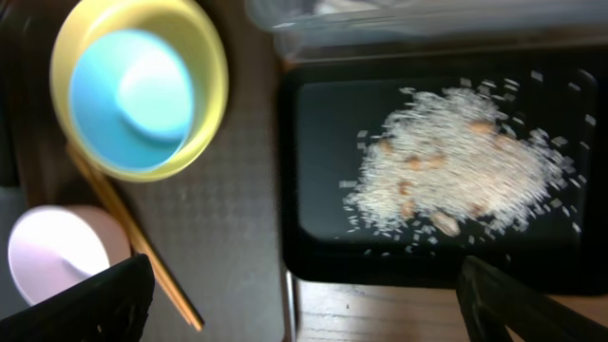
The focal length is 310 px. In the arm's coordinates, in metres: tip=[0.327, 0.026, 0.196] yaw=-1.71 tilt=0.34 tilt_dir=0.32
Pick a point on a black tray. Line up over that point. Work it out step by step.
Black tray: pixel (338, 98)
Going straight down, the gripper lands at: (335, 180)
Error right in the picture ≈ 0.001 m
Error up in the picture ≈ 0.077 m
Picture right, in the arm's axes = (cos(yaw), sin(yaw)) = (cos(-1.71), sin(-1.71)) = (-0.139, -0.990)
Picture up, in the arm's axes = (-sin(yaw), cos(yaw)) = (0.990, -0.139)
Move = error right · picture right + error up · picture up = 0.001 · (-0.139, -0.990) + 0.077 · (0.990, -0.139) = (0.076, -0.012) m
Goal = tip + move = (0.327, 0.026) + (0.076, -0.012) = (0.403, 0.014) m
Length of the move = √(0.076² + (-0.012)²) = 0.077 m
Lined up already (within 0.02 m)? 0.077 ≥ 0.02, so no
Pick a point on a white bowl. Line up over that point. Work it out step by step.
White bowl: pixel (68, 241)
Going straight down, the gripper lands at: (335, 180)
Error right in the picture ≈ -0.305 m
Error up in the picture ≈ -0.082 m
Picture right, in the arm's axes = (cos(yaw), sin(yaw)) = (cos(-1.71), sin(-1.71)) = (-0.139, -0.990)
Picture up, in the arm's axes = (-sin(yaw), cos(yaw)) = (0.990, -0.139)
Move = error right · picture right + error up · picture up = -0.305 · (-0.139, -0.990) + (-0.082) · (0.990, -0.139) = (-0.039, 0.313) m
Goal = tip + move = (0.327, 0.026) + (-0.039, 0.313) = (0.288, 0.339) m
Length of the move = √((-0.039)² + 0.313²) = 0.315 m
Lined up already (within 0.02 m)? 0.315 ≥ 0.02, so no
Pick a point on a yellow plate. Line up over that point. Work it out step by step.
Yellow plate: pixel (172, 18)
Going straight down, the gripper lands at: (335, 180)
Error right in the picture ≈ -0.158 m
Error up in the picture ≈ 0.153 m
Picture right, in the arm's axes = (cos(yaw), sin(yaw)) = (cos(-1.71), sin(-1.71)) = (-0.139, -0.990)
Picture up, in the arm's axes = (-sin(yaw), cos(yaw)) = (0.990, -0.139)
Move = error right · picture right + error up · picture up = -0.158 · (-0.139, -0.990) + 0.153 · (0.990, -0.139) = (0.173, 0.135) m
Goal = tip + move = (0.327, 0.026) + (0.173, 0.135) = (0.500, 0.161) m
Length of the move = √(0.173² + 0.135²) = 0.219 m
Lined up already (within 0.02 m)? 0.219 ≥ 0.02, so no
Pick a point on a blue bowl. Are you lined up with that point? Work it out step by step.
Blue bowl: pixel (131, 89)
Going straight down, the gripper lands at: (335, 180)
Error right in the picture ≈ -0.206 m
Error up in the picture ≈ 0.087 m
Picture right, in the arm's axes = (cos(yaw), sin(yaw)) = (cos(-1.71), sin(-1.71)) = (-0.139, -0.990)
Picture up, in the arm's axes = (-sin(yaw), cos(yaw)) = (0.990, -0.139)
Move = error right · picture right + error up · picture up = -0.206 · (-0.139, -0.990) + 0.087 · (0.990, -0.139) = (0.115, 0.192) m
Goal = tip + move = (0.327, 0.026) + (0.115, 0.192) = (0.442, 0.218) m
Length of the move = √(0.115² + 0.192²) = 0.224 m
Lined up (within 0.02 m)? 0.224 ≥ 0.02, so no
